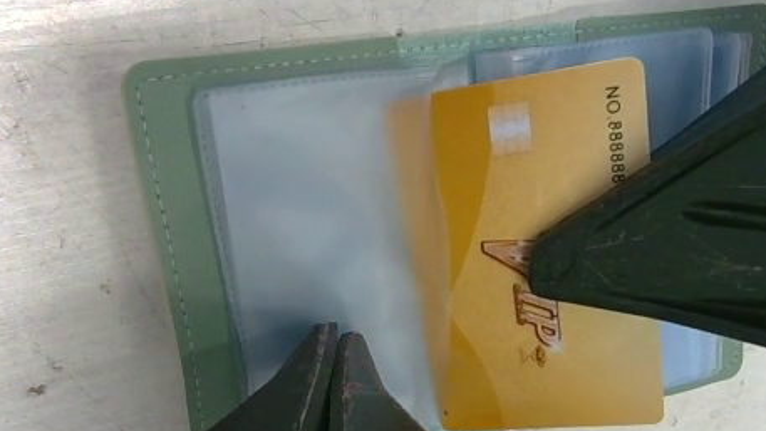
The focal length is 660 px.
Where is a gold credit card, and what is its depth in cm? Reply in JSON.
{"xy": [520, 151], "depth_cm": 14.1}
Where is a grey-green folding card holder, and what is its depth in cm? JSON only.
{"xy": [163, 89], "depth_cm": 13.0}
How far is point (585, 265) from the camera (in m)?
0.139
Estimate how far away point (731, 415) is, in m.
0.216
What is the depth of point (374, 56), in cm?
14.2
